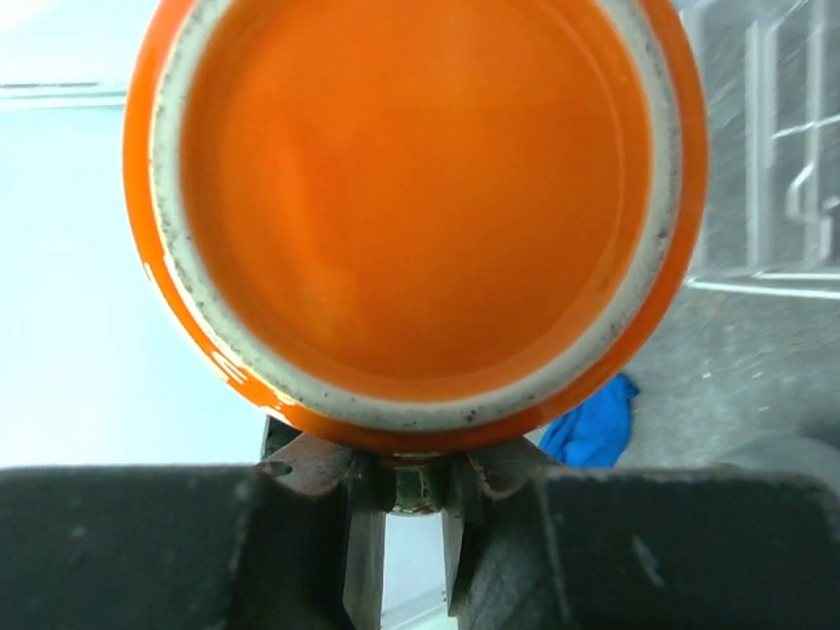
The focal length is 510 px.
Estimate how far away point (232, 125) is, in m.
0.069
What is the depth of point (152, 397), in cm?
84.4
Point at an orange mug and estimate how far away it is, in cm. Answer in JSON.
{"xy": [415, 215], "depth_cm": 7.3}
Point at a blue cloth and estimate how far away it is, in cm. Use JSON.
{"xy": [591, 436], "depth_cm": 65.5}
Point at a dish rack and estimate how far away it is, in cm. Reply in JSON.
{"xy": [768, 53], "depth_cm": 36.3}
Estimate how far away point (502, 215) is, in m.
0.074
